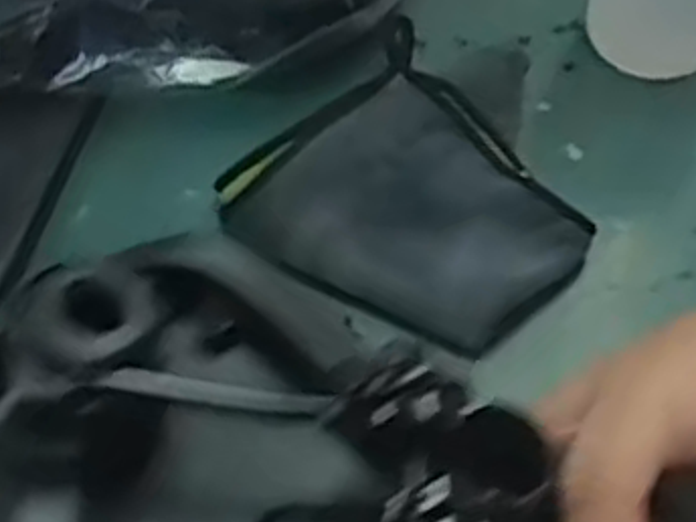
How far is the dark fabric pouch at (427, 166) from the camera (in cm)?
61.2
